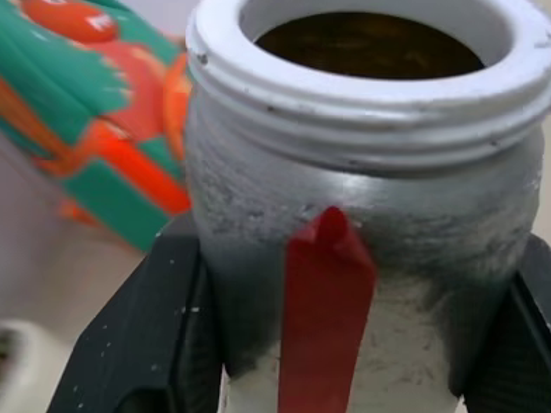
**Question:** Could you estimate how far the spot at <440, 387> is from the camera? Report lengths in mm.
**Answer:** 74 mm

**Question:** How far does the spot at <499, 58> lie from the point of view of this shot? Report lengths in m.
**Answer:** 0.063 m

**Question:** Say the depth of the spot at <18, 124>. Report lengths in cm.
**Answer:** 40.6 cm

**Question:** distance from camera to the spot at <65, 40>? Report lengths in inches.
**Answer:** 15.5 in

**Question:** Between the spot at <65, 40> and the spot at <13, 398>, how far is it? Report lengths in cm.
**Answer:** 23.9 cm

